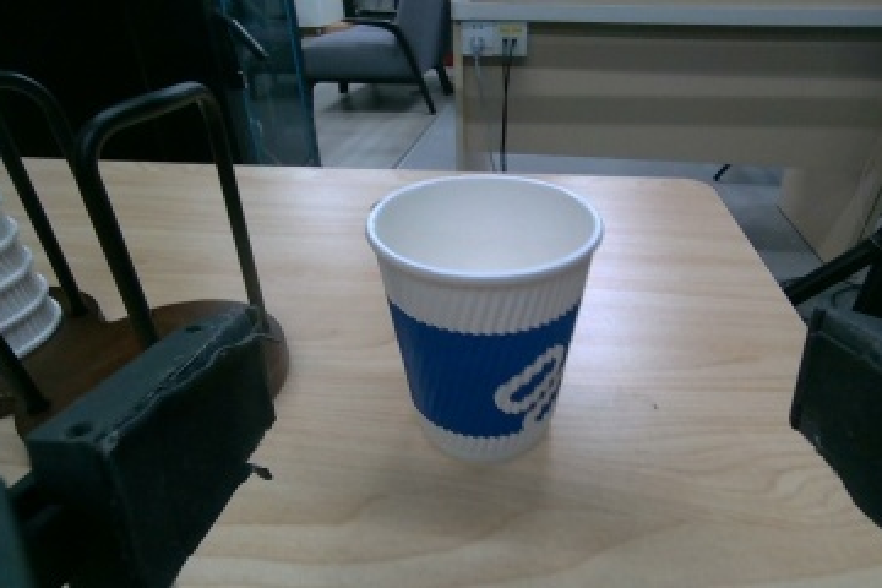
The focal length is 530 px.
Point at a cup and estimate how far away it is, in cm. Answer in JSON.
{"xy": [481, 238], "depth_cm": 22.1}
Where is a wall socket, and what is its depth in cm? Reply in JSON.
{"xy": [486, 33], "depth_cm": 137.0}
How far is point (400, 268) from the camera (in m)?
0.157
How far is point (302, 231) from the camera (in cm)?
38.2
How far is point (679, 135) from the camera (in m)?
1.471
